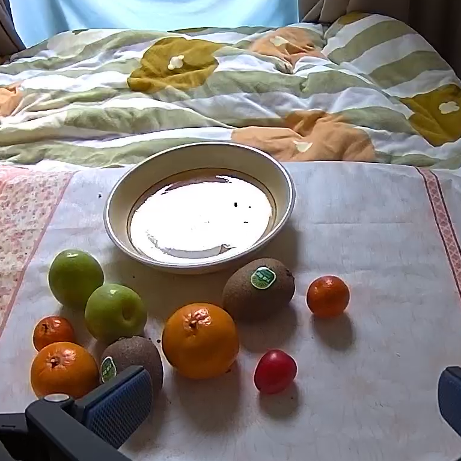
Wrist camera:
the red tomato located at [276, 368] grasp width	4cm
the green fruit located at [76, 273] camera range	37cm
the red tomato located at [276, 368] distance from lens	34cm
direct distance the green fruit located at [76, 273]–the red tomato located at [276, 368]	20cm
